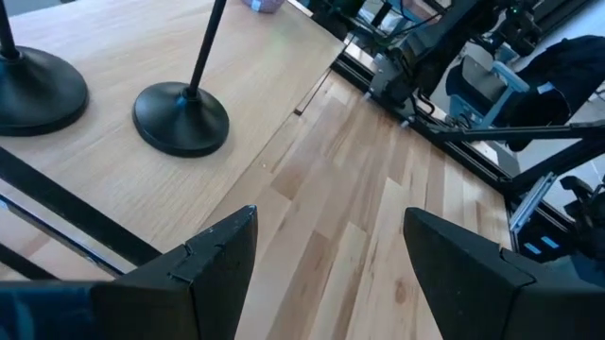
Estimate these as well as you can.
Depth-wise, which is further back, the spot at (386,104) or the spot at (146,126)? Farther: the spot at (386,104)
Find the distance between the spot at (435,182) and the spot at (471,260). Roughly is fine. Somewhere around 616 millimetres.
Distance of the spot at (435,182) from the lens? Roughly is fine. I'd estimate 640 millimetres.
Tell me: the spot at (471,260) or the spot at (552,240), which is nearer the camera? The spot at (471,260) is in front.
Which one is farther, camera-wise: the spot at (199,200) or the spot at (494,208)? The spot at (494,208) is farther.
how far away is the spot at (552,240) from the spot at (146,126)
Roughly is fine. I get 958 millimetres.
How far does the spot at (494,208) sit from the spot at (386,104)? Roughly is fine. They're about 345 millimetres apart.
